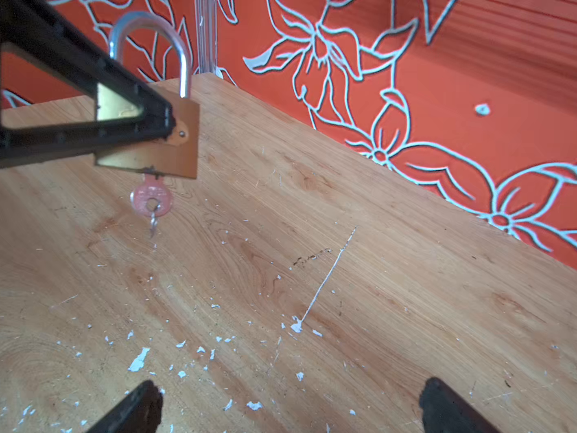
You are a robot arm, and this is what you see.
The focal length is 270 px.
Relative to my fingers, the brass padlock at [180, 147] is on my left.
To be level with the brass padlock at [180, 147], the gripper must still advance 8.9 centimeters.
